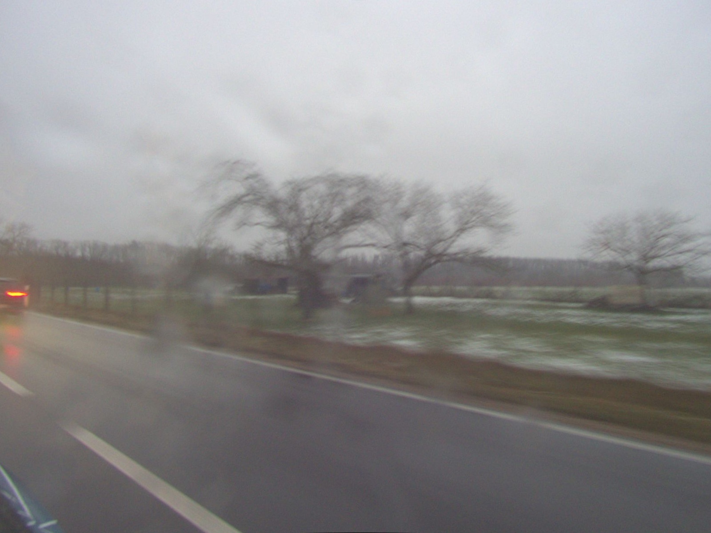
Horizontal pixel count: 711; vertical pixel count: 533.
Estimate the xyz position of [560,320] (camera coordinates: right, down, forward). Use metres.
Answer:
(11.98, 3.08, 25.72)

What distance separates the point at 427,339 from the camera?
645 inches

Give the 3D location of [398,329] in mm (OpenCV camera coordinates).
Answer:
(1984, 2771, 19981)

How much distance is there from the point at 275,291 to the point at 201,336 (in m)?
44.6

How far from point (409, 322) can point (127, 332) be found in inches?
583

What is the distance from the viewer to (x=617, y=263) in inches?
1464

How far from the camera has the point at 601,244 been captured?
36.6 metres

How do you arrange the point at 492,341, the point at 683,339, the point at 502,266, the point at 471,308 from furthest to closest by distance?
the point at 471,308, the point at 502,266, the point at 683,339, the point at 492,341

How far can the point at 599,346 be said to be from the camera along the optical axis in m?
15.2

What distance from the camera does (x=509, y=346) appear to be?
48.9 feet

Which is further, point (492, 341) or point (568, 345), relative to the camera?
point (492, 341)

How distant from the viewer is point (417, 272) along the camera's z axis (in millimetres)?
29331

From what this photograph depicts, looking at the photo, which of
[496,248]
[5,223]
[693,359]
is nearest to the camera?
[693,359]

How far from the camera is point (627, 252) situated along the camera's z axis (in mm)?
35371

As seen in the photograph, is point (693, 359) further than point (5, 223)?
No

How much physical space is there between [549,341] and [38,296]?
17.3 m

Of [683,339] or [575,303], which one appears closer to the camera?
[683,339]

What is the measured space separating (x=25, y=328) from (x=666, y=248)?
40.4 m

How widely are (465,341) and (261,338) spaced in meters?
7.23

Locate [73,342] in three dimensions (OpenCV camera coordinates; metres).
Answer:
(-6.17, 1.62, 9.84)

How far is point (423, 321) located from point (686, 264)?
2346 cm

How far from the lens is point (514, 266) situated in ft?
84.1

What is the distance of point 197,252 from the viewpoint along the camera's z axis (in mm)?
76373
